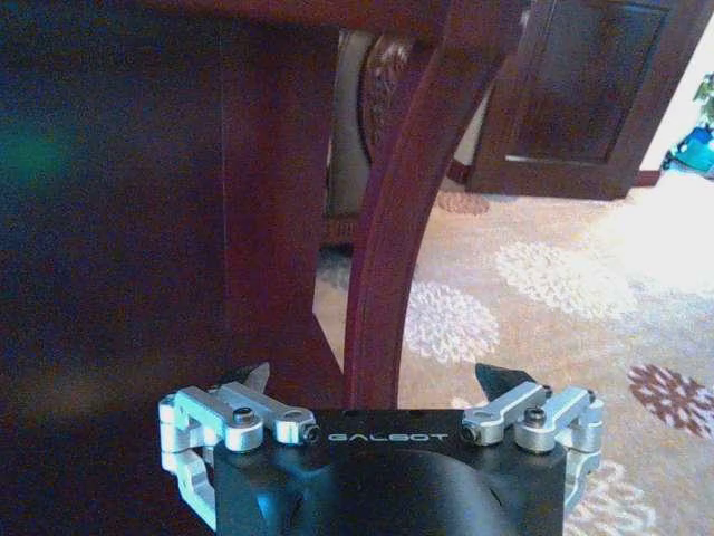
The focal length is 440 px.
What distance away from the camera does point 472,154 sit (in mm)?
1918

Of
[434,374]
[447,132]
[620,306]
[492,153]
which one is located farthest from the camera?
[492,153]

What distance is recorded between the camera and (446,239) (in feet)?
4.987

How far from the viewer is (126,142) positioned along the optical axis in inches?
25.23

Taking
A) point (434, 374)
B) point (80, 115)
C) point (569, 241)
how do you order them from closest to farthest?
point (80, 115) → point (434, 374) → point (569, 241)

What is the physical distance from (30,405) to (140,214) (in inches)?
13.67

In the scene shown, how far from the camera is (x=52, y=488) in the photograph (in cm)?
58.7

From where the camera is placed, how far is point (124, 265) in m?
0.729

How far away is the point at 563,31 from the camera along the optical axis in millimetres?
1639

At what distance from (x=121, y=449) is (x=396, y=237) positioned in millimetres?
529

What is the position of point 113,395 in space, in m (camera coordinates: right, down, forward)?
(-0.399, 0.209, 0.724)

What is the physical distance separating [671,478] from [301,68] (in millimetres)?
986

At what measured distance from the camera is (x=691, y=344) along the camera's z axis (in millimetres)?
1168

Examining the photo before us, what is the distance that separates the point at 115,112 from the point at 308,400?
1.776ft

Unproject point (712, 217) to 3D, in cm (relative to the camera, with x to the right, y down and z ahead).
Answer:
(171.6, -25.7, 205.7)

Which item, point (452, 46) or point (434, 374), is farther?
point (434, 374)

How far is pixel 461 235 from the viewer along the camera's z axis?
61.40 inches

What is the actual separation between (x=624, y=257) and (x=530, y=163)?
1.897 feet

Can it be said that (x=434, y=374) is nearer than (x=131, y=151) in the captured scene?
No

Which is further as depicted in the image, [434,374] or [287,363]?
[434,374]

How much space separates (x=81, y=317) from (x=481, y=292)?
38.72 inches

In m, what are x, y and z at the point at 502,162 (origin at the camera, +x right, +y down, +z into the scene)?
(0.654, -0.472, 1.887)

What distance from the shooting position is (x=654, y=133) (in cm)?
194.1
